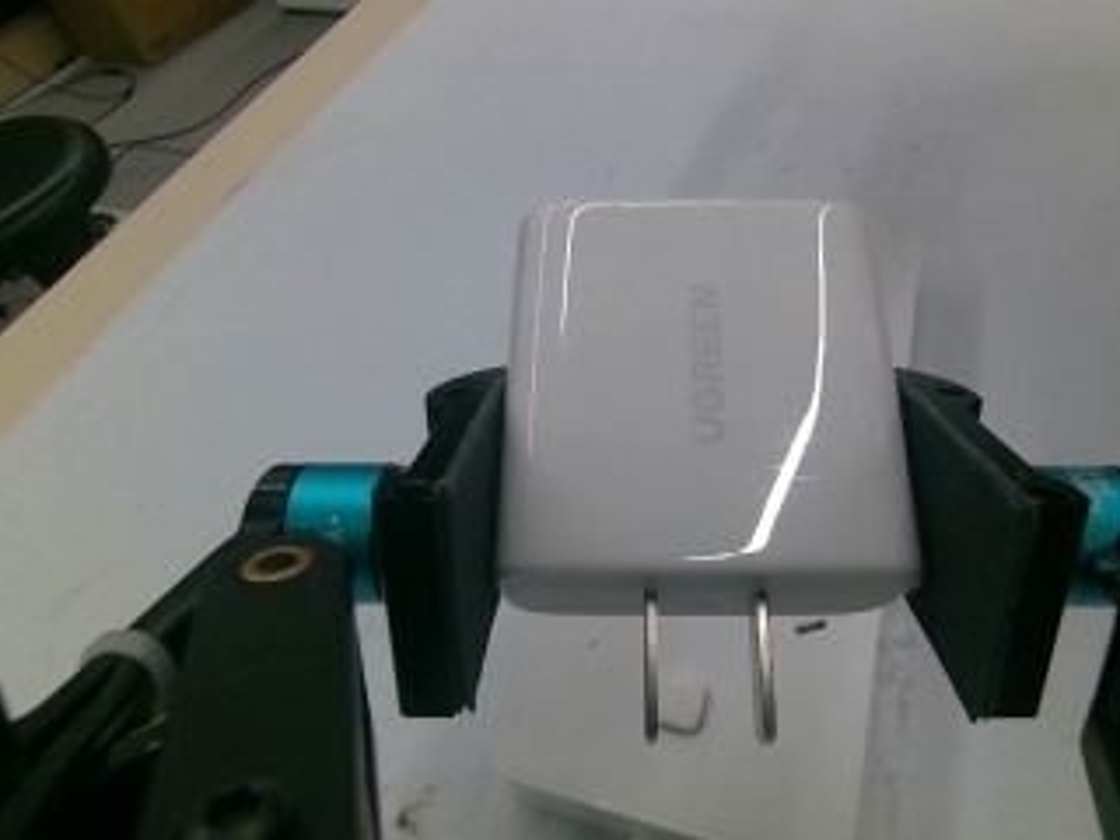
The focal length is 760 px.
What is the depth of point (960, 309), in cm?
28.1
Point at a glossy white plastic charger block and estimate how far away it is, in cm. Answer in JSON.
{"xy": [705, 481], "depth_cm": 9.0}
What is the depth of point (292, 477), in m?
0.083
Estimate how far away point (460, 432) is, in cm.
8.7
